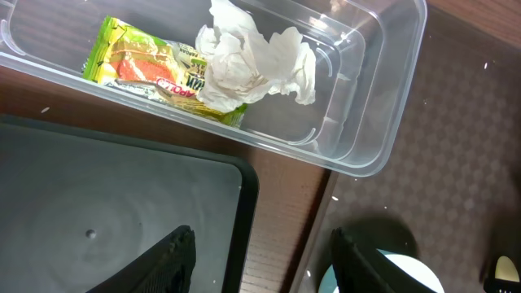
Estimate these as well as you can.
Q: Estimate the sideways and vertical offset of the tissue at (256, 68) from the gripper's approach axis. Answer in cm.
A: left: 0.4 cm / up: 3.8 cm
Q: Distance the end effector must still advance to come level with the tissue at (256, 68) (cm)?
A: around 12.9 cm
